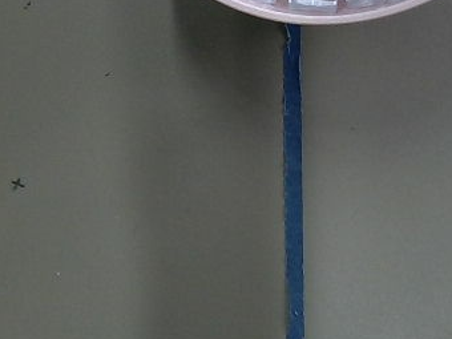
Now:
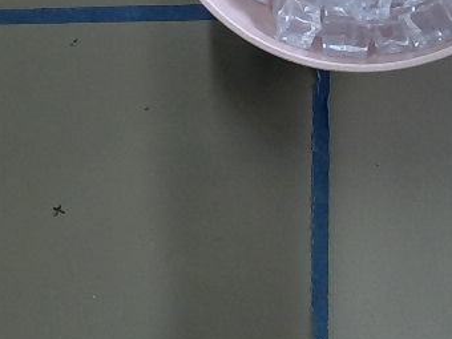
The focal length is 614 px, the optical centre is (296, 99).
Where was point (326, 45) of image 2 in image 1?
[292, 0]
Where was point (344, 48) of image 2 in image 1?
[313, 2]
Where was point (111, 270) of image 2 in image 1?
[74, 245]
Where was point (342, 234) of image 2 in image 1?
[316, 202]
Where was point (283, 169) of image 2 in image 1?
[254, 135]
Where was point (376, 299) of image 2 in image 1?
[353, 268]
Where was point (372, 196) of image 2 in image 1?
[348, 160]
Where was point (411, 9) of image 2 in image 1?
out of view
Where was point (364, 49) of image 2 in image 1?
[334, 3]
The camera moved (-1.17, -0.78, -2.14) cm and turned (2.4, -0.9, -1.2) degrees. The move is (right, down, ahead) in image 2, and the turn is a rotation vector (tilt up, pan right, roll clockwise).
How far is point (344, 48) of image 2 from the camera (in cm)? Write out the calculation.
Same point in image 1: (313, 2)
Lens distortion: small
With the camera's turn undone = (313, 2) rotated by (-2.4, 0.9, 1.2) degrees = (324, 29)
Disparity in x = 324 - 344 = -20 px
Pixels from centre = 324 - 296 = 28 px
Depth = (focal length * move right - pixels from centre * move ahead) / disparity = (614 * (-1.17) - 28 * (-2.14)) / (-20) = (-718.38 - (-59.92)) / (-20) = -658.46 / (-20) = 32.9 cm
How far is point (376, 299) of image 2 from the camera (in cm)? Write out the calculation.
Same point in image 1: (353, 268)
Lens distortion: small
With the camera's turn undone = (353, 268) rotated by (-2.4, 0.9, 1.2) degrees = (360, 298)
Disparity in x = 360 - 376 = -16 px
Pixels from centre = 360 - 296 = 64 px
Depth = (focal length * move right - pixels from centre * move ahead) / disparity = (614 * (-1.17) - 64 * (-2.14)) / (-16) = (-718.38 - (-136.96)) / (-16) = -581.42 / (-16) = 36.3 cm
